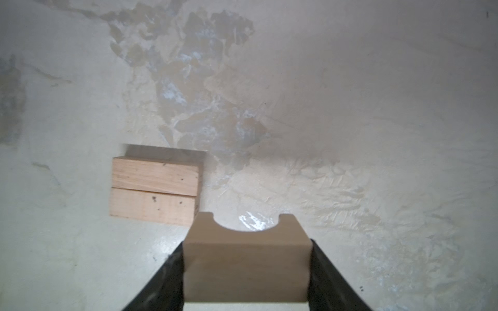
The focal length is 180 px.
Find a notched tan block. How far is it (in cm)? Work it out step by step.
Location: (241, 267)
Opposite edges: (183, 256), (310, 258)
Apparent span = √((310 − 183)² + (258 − 256)²) = 127 px
Physical span ≈ 5.7 cm
Distance from the camera = focal length × physical span ÷ apparent span = 180 × 5.7 ÷ 127 = 8.1 cm
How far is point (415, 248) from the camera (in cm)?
16.2
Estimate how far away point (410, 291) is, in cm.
16.5
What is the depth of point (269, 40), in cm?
15.2
